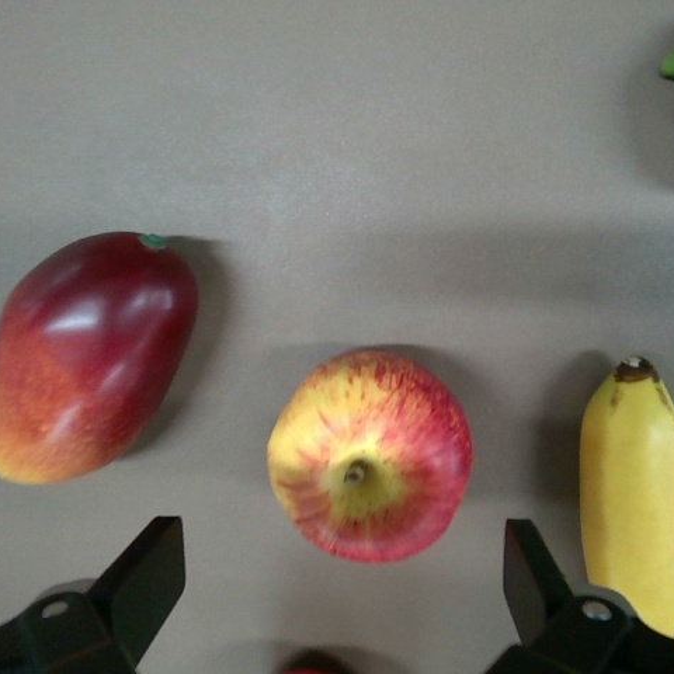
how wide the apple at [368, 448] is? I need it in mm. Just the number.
67
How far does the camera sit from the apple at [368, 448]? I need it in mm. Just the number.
180
